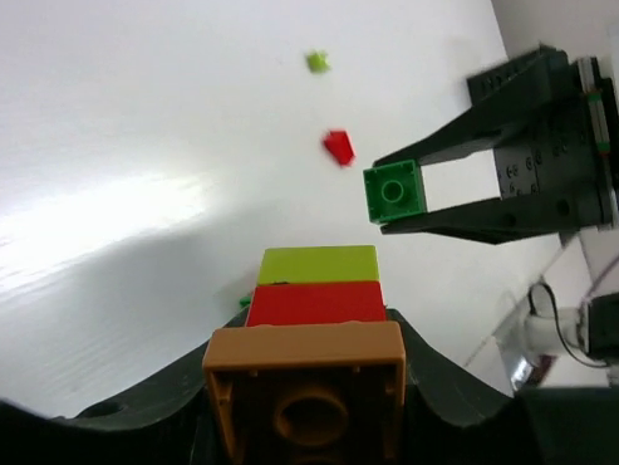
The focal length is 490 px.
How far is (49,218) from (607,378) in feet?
3.17

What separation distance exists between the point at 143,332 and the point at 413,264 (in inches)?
12.23

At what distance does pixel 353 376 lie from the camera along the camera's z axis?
8.5 centimetres

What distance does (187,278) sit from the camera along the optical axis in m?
0.36

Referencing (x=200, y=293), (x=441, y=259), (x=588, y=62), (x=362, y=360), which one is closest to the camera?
(x=362, y=360)

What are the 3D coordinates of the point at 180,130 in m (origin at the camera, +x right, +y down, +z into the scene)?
(-0.096, -0.076, 0.377)

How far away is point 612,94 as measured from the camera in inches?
8.30

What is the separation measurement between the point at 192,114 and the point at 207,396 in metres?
0.33

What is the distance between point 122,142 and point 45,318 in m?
0.12

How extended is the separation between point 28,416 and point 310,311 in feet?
0.24

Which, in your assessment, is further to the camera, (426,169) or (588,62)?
(426,169)

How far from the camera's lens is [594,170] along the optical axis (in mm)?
210

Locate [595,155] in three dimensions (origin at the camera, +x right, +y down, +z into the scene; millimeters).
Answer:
(127, -34, 210)

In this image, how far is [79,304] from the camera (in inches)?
12.12

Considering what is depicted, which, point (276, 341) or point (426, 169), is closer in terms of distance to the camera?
point (276, 341)

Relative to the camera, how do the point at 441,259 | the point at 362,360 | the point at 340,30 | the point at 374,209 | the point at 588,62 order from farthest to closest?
the point at 441,259 → the point at 340,30 → the point at 374,209 → the point at 588,62 → the point at 362,360

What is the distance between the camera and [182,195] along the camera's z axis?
369 mm

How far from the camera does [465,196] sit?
64.7cm

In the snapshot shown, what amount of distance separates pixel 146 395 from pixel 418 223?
21.6cm

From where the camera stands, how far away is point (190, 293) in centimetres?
35.8

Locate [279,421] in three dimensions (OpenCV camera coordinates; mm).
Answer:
(-5, 34, 87)

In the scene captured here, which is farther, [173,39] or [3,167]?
[173,39]

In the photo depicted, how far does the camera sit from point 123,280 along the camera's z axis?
12.93 inches
